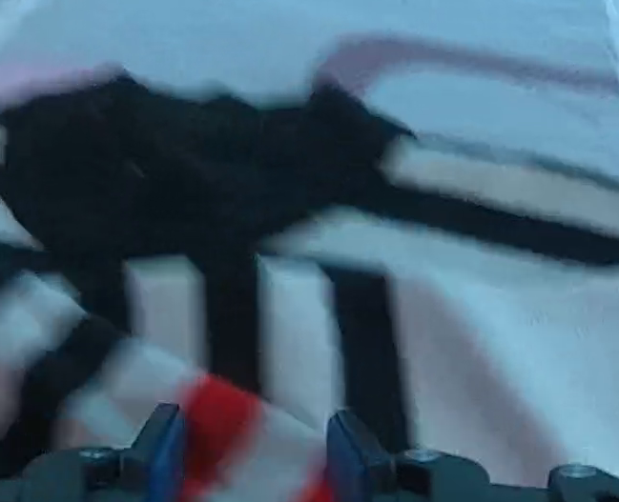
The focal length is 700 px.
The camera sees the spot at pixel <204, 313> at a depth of 7.6 inches.
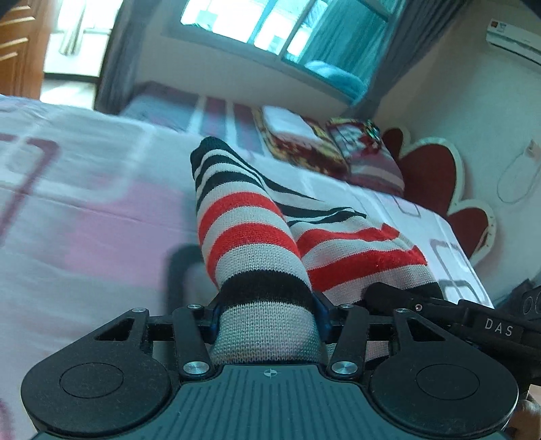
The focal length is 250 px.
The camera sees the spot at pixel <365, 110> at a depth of 73.5 inches.
